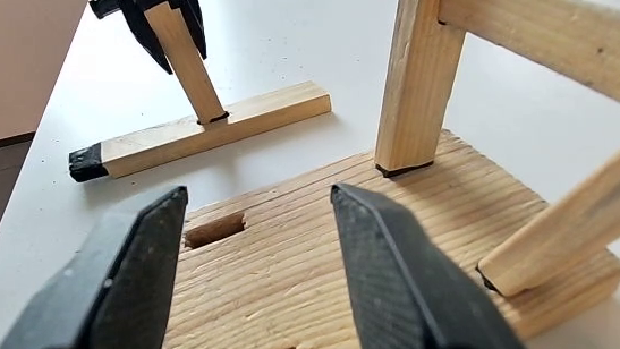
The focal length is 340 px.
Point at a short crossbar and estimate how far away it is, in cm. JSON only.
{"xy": [185, 52], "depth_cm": 28.1}
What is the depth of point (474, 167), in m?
0.215
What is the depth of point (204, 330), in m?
0.162
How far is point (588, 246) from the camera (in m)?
0.123
